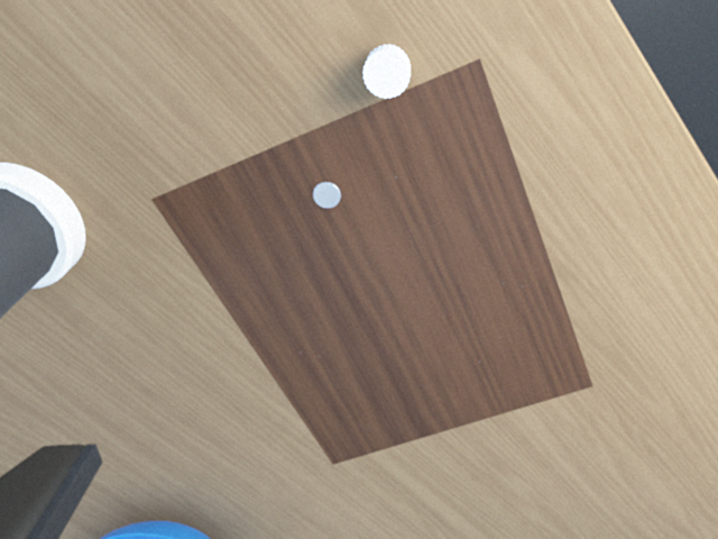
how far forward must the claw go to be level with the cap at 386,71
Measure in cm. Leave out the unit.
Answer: 28.9
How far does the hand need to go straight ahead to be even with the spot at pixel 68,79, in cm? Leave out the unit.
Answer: 31.0
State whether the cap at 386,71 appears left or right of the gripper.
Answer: left
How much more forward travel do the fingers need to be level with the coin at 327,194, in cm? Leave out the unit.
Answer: 30.7
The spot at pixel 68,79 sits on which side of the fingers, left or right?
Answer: left
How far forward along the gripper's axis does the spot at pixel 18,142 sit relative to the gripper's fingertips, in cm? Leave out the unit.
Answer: 31.1
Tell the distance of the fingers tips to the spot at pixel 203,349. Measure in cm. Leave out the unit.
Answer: 41.2
